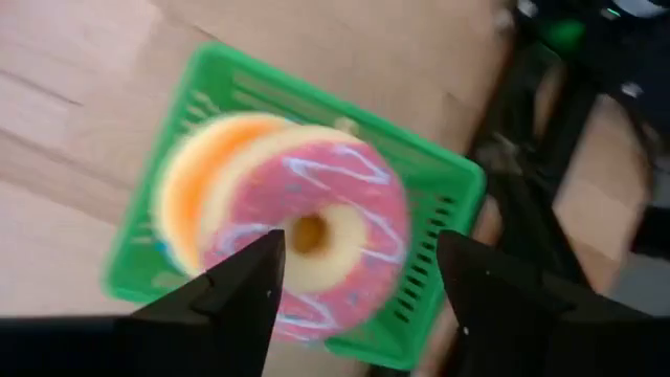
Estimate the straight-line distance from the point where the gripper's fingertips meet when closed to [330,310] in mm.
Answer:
32

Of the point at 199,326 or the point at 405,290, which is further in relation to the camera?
the point at 405,290

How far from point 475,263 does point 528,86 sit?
0.194m

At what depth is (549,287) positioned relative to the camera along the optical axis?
0.219 ft

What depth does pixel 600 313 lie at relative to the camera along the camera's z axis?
0.186ft

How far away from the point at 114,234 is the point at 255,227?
0.117 metres

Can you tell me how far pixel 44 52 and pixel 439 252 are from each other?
0.210m

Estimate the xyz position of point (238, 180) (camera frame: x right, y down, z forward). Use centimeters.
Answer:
(-3.2, -0.2, 11.3)

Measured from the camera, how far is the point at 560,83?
25.0 cm

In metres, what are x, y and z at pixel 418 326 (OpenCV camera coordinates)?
(0.045, 0.074, 0.181)

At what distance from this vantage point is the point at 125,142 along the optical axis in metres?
0.183

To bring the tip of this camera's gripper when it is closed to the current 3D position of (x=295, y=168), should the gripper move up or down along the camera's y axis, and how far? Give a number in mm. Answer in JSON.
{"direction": "up", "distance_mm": 25}

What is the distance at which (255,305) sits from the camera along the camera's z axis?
76 millimetres

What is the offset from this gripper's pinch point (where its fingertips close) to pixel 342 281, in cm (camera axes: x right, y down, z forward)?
(-0.7, 1.6, 1.6)

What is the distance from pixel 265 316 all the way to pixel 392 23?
0.654 feet

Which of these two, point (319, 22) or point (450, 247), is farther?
point (319, 22)

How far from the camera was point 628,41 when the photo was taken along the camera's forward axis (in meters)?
0.236

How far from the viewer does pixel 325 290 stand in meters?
0.123

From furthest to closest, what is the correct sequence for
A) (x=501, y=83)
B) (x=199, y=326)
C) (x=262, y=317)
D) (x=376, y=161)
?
(x=501, y=83) → (x=376, y=161) → (x=262, y=317) → (x=199, y=326)

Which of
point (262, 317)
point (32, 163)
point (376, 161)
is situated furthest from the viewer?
point (32, 163)

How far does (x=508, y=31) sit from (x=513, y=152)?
103 millimetres

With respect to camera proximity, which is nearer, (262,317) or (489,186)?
(262,317)

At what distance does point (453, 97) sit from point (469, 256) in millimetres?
173

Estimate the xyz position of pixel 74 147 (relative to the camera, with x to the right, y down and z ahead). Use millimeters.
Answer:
(-136, -21, 177)

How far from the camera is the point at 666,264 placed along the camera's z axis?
0.987ft

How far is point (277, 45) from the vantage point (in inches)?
7.87

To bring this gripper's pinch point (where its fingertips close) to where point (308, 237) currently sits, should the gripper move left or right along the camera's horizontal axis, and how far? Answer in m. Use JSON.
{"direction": "left", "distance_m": 0.020}
